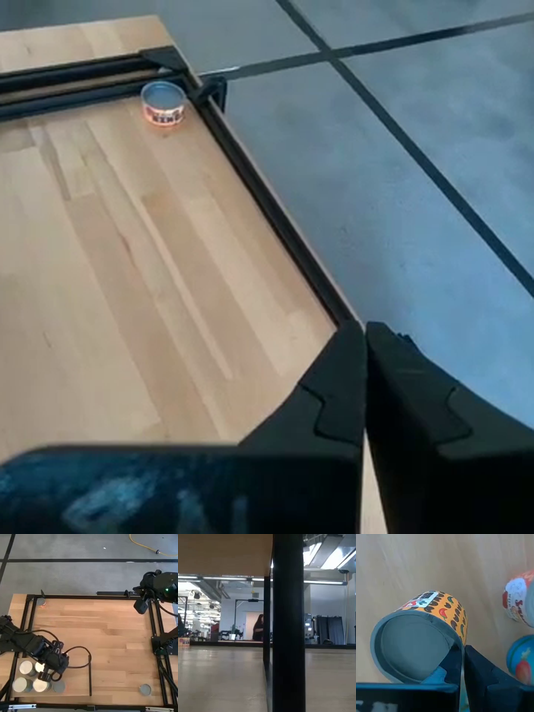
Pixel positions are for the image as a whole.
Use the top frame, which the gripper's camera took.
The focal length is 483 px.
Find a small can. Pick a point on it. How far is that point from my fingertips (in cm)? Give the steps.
Where the fingertips would meet: at (356, 344), depth ~ 10.9 cm
Small can: at (163, 105), depth ~ 72.4 cm
Forward = object depth - fingertip depth = 72.4 - 10.9 = 61.5 cm
Right of the fingertips ~ -23.1 cm
Down from the fingertips ~ -25.5 cm
Total distance = sqrt(forward**2 + right**2 + down**2) = sqrt(61.5**2 + (-23.1)**2 + (-25.5)**2) = 70.5 cm
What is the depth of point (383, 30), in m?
2.67
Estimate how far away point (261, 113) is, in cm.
205.9
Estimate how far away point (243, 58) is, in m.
2.24
